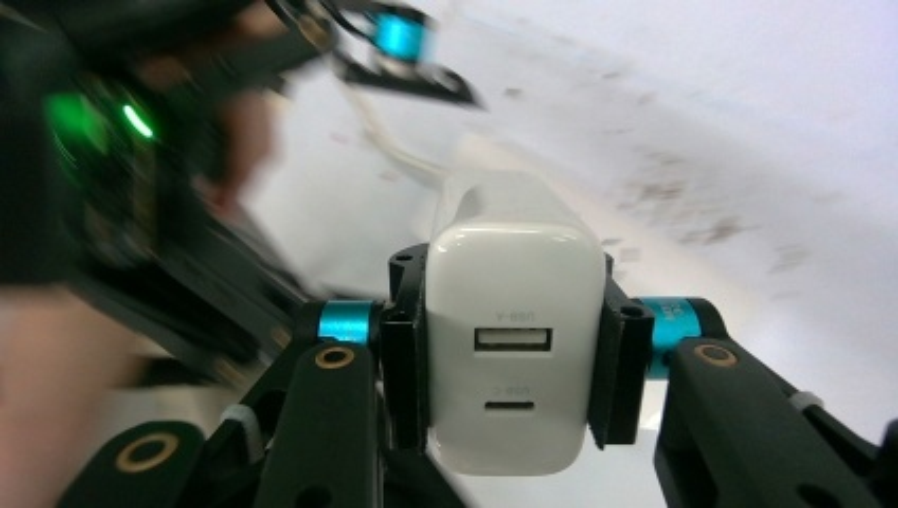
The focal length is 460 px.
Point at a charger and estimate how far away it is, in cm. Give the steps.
Position in the image: (515, 259)
Edge pixels: (428, 323), (598, 323)
Apparent size = 598 − 428 = 170 px
Actual size ≈ 3.0 cm
Distance from the camera = focal length × actual size ÷ apparent size = 460 × 3.0 ÷ 170 = 8.1 cm
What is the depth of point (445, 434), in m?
0.09
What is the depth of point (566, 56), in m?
0.32
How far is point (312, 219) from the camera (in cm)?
47.1
